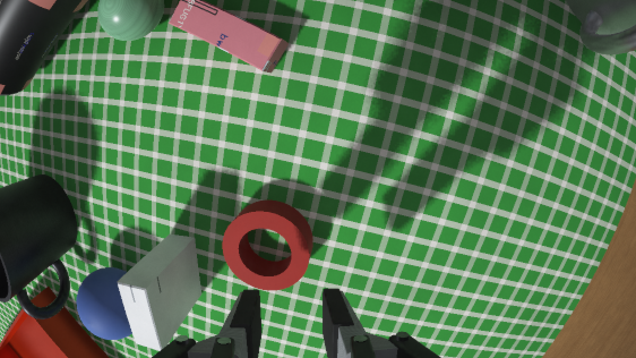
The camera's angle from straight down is 17 deg.
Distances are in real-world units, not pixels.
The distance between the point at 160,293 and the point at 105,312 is 0.063 m.
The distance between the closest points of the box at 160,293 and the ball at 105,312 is 0.021 m.
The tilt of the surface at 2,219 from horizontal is 88 deg.
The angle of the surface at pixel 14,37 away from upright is 31 deg.
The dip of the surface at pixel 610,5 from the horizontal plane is 87 deg.
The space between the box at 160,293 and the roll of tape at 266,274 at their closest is 0.028 m.
